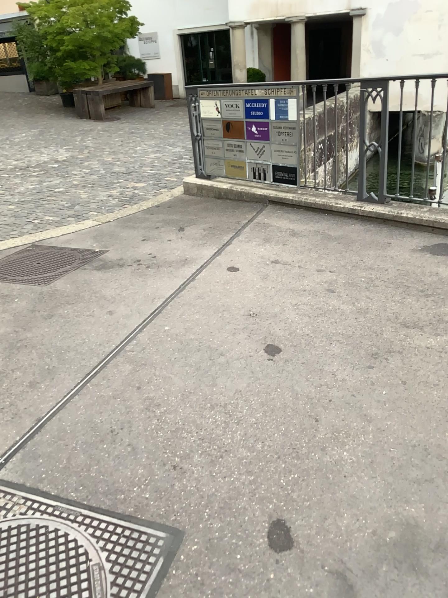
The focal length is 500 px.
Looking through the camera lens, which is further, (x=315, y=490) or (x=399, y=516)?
(x=315, y=490)

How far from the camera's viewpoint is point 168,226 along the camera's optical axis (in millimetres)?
4648

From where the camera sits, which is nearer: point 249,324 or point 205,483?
point 205,483

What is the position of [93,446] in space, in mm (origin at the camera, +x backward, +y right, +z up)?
(-1990, -528, -596)

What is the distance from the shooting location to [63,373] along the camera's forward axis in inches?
97.2

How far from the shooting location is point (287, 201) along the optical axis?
16.4ft

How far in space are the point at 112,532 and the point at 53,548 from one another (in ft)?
0.60

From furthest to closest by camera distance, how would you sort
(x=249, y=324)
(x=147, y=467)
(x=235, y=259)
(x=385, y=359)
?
(x=235, y=259) > (x=249, y=324) > (x=385, y=359) > (x=147, y=467)

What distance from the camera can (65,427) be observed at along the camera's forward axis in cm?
210

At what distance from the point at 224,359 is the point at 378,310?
0.96m

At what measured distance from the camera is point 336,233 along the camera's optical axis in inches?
161

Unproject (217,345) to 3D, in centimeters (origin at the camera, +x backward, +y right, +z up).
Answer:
(-263, -4, -26)

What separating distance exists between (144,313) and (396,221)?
7.95 ft

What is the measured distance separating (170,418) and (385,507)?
921mm

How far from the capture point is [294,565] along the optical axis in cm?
147

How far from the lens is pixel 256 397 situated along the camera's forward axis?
87.0 inches

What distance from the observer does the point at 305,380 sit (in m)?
2.29

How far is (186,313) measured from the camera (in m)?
2.98

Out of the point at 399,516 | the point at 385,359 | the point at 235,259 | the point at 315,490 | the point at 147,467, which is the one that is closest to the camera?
the point at 399,516

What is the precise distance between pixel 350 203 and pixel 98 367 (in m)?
2.91

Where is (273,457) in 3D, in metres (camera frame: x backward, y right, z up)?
(-1.87, 0.18, -0.60)

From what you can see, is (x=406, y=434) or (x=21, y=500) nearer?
(x=21, y=500)

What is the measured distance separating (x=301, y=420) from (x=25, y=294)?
228 centimetres
